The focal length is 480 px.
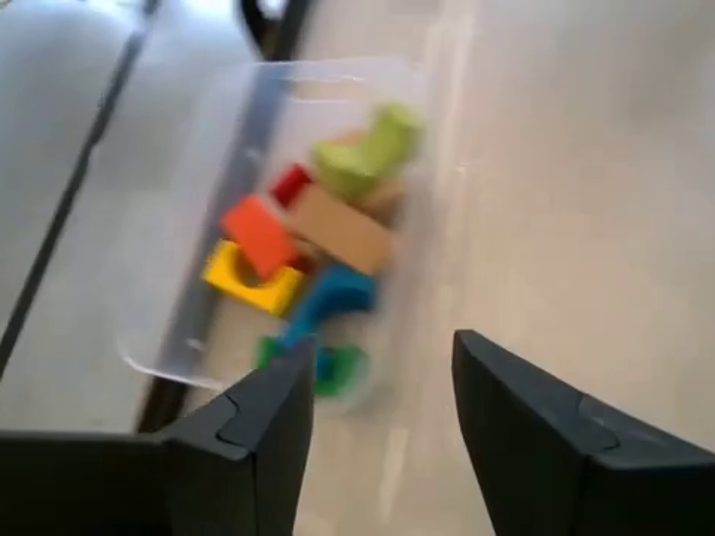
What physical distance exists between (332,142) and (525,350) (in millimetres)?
166

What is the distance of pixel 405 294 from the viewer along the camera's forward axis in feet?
0.982

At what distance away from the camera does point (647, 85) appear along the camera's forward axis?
314 millimetres

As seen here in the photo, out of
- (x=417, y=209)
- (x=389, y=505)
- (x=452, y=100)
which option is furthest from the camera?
(x=452, y=100)

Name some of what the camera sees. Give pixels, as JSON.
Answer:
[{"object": "clear tub", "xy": [176, 319]}]

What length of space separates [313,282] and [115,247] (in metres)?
1.416

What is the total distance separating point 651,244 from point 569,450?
256mm

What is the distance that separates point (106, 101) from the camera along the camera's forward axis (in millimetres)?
1783

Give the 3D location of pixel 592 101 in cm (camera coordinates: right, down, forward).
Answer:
(14.9, -10.6, 31.8)

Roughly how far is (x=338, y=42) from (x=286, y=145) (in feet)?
0.337

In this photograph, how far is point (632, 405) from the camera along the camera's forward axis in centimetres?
25.0

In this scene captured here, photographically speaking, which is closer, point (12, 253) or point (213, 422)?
point (213, 422)

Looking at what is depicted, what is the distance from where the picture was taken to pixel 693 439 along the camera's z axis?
0.239 m

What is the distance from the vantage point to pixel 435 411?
0.885 feet

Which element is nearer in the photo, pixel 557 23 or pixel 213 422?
pixel 213 422

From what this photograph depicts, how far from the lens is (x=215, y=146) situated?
335 millimetres

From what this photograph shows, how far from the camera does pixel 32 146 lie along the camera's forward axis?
71.47 inches

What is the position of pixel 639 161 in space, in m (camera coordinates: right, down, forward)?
(0.166, -0.063, 0.297)
